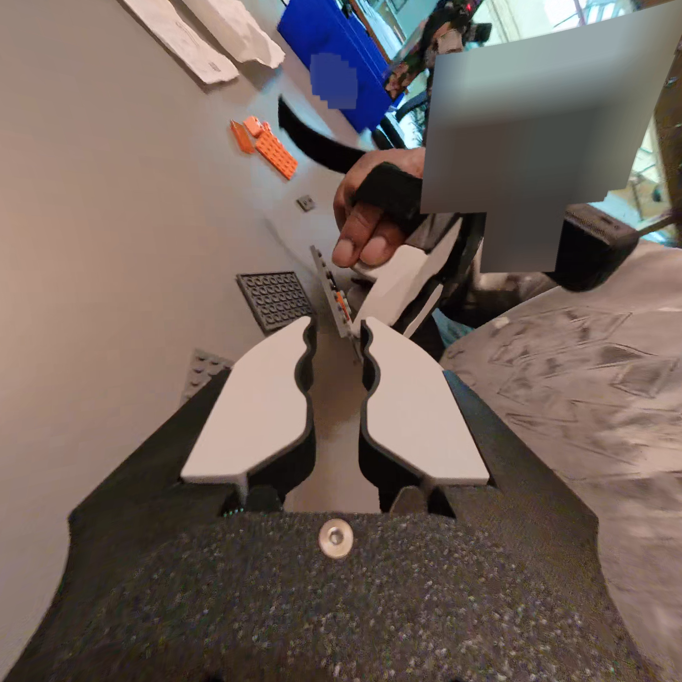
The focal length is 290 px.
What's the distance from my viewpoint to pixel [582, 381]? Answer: 0.254m
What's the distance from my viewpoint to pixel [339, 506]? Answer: 0.202m
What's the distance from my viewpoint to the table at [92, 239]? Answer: 0.154m
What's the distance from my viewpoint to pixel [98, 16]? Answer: 0.225m
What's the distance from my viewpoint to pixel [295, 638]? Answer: 0.039m
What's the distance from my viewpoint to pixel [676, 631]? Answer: 0.157m
